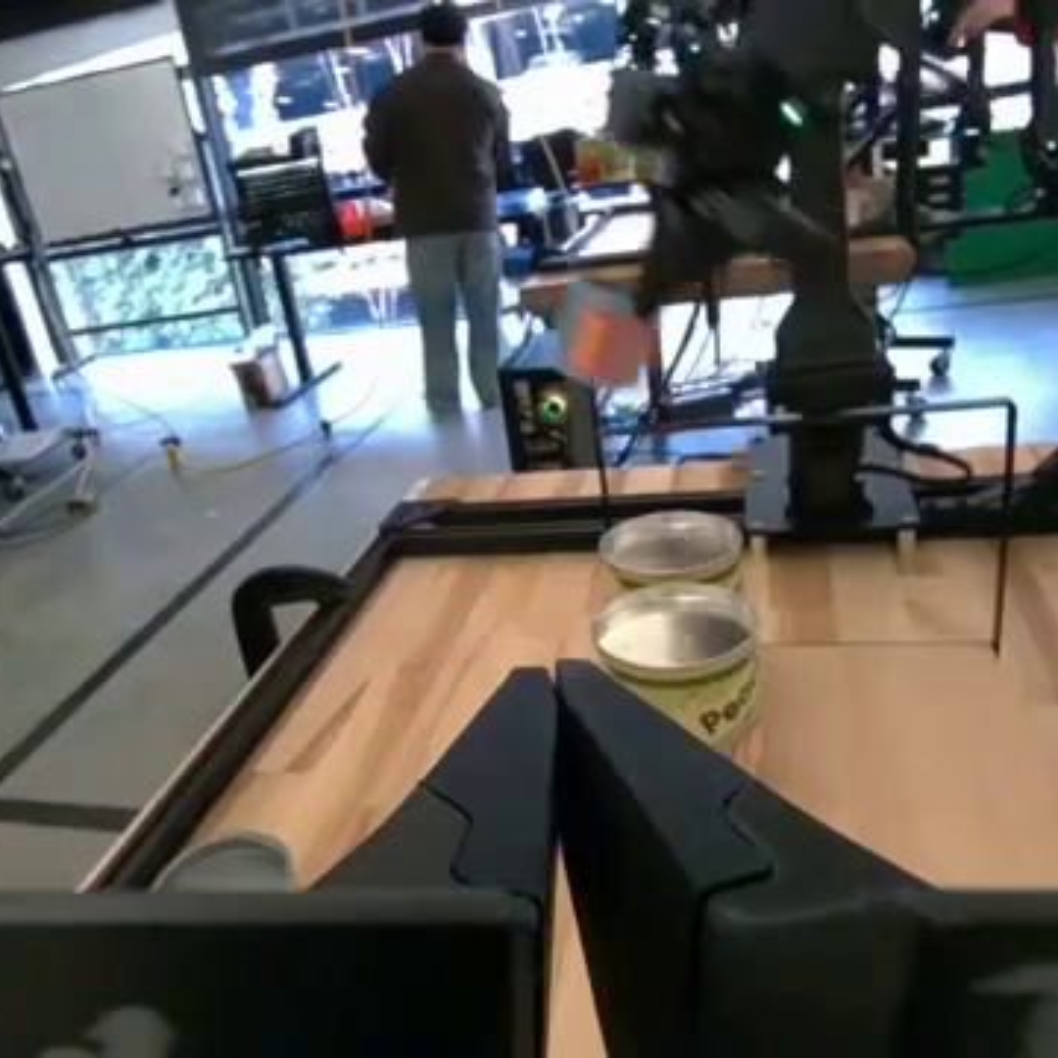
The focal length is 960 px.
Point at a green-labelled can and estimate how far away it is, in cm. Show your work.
Pixel: (674, 545)
Edge pixels: (600, 547), (744, 551)
Size in the image = sqrt((744 - 600)^2 + (551 - 547)^2) = 144 px
Physical size ≈ 6.8 cm
Depth = focal length * physical size / size in the image = 960 * 6.8 / 144 = 45.3 cm
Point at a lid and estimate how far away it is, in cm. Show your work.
Pixel: (674, 630)
Edge pixels: (595, 630), (753, 630)
Size in the image = 753 - 595 = 158 px
Physical size ≈ 6.3 cm
Depth = focal length * physical size / size in the image = 960 * 6.3 / 158 = 38.3 cm
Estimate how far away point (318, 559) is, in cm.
281.9
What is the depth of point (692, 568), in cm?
43.2
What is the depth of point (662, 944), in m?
0.07
